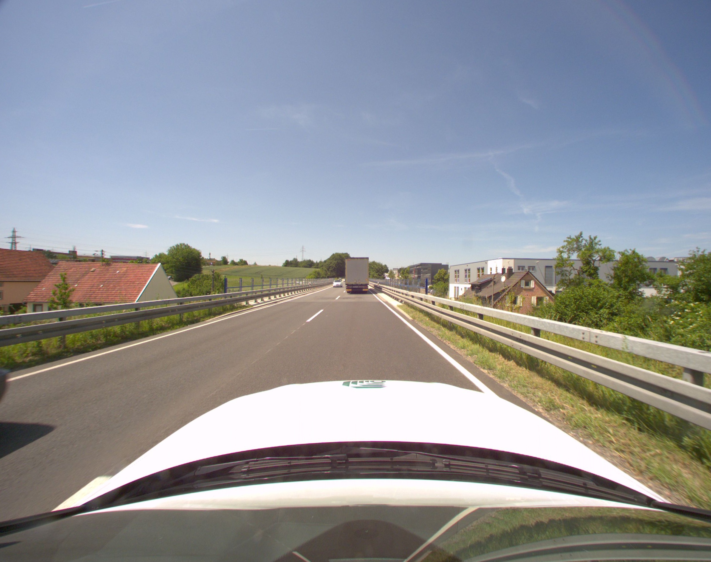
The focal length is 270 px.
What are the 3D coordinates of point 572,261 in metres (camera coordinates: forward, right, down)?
(19.38, 15.44, -1.27)

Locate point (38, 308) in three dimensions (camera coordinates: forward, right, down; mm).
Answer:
(3354, -4060, 358)

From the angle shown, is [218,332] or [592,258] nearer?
[218,332]

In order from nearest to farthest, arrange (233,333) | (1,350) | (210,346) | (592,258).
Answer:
(1,350) < (210,346) < (233,333) < (592,258)

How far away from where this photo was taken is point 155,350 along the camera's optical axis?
605 centimetres

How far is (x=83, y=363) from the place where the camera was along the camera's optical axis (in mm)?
3469

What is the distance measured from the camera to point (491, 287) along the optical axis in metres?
43.3

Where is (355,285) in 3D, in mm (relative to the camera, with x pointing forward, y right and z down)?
(31911, -609, 767)

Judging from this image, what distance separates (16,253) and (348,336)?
70978mm

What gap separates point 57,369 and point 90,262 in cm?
5383

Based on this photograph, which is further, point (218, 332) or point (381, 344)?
point (218, 332)

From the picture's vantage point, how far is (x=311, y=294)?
29.1 meters

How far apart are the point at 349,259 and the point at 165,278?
33.8 meters

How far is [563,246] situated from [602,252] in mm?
2883

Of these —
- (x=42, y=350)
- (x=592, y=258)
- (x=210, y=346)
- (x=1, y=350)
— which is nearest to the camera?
(x=1, y=350)

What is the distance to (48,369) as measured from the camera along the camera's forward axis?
10.0 ft

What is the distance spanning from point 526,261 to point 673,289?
7161 cm

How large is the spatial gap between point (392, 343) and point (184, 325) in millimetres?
7560

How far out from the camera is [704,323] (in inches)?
397

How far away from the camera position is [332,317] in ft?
36.5

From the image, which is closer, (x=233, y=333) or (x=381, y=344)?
(x=381, y=344)

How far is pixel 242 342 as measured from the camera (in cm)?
671

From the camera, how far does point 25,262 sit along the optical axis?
46.5m
